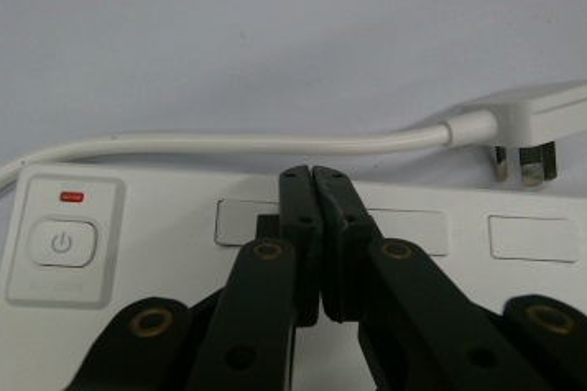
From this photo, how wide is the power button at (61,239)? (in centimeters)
1.3 cm

